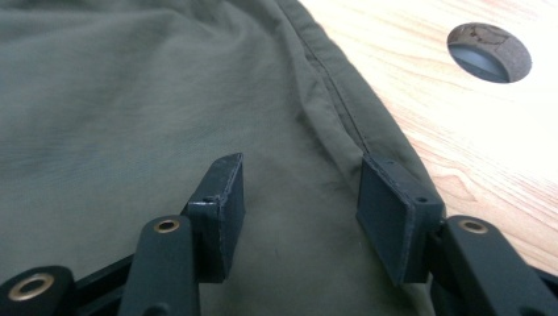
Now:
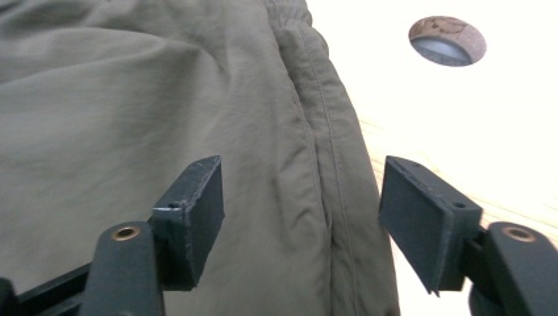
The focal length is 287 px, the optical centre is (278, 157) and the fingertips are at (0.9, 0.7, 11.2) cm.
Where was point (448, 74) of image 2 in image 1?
[485, 88]
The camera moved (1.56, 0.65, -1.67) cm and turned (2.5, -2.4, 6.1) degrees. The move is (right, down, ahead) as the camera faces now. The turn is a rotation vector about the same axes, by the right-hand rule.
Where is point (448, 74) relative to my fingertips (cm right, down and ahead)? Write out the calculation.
In image 1: (485, 88)
Lens distortion: small
Without the rotation = (485, 88) rotated by (-2.5, 2.4, -6.1) degrees = (493, 77)
Shift in x = 493 - 448 = 45 px
Pixels from centre = 493 - 278 = 215 px
Depth = (focal length * move right - pixels from centre * move ahead) / shift = (287 * 1.56 - 215 * (-1.67)) / 45 = (447.72 - (-359.05)) / 45 = 806.77 / 45 = 17.9 cm
Right of the camera: about 10.7 cm
Down from the camera: about -5.3 cm
Offset = (right, down, depth) - fingertips = (10.7, -5.3, 17.9) - (0.9, 0.7, 11.2) = (9.8, -6.0, 6.7) cm
Between the fingers? no
